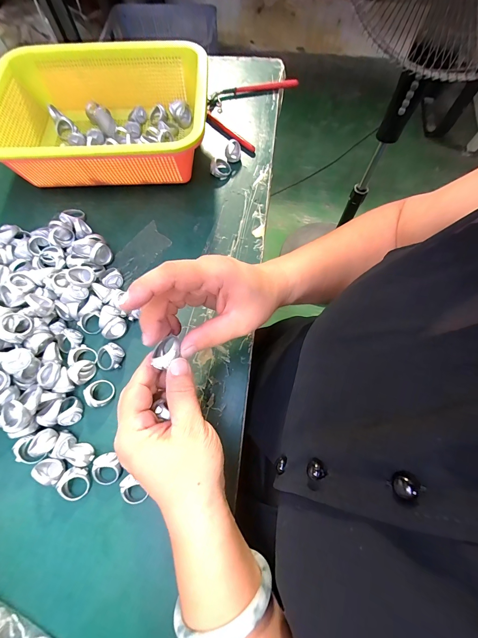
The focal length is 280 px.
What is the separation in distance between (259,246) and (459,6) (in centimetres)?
44.9

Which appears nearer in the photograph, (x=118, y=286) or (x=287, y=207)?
(x=118, y=286)

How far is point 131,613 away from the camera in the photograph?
0.737ft

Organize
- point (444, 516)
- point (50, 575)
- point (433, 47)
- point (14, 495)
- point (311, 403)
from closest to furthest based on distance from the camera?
point (444, 516) < point (311, 403) < point (50, 575) < point (14, 495) < point (433, 47)

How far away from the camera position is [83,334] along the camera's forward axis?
0.308m

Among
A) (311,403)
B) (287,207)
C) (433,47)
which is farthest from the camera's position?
(287,207)

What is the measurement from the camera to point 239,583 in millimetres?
174

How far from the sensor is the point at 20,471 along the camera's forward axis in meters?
0.266

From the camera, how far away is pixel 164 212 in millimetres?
366

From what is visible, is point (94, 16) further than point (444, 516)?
Yes

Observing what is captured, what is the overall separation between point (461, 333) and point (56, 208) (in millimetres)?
447

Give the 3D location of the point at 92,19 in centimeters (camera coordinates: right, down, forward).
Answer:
(-70.3, -144.0, 135.2)

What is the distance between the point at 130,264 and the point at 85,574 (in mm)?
299

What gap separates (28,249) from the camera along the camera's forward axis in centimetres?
32.9

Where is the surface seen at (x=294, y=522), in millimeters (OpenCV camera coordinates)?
(33, 120, 166)

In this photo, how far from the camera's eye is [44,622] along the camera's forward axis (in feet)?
0.735

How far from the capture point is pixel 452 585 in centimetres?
10.9

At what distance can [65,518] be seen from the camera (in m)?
0.249

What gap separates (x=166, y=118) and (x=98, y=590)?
1.778 feet

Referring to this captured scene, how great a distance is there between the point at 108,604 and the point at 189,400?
188mm

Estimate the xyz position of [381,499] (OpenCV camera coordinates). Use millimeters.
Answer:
(65, 83, 129)
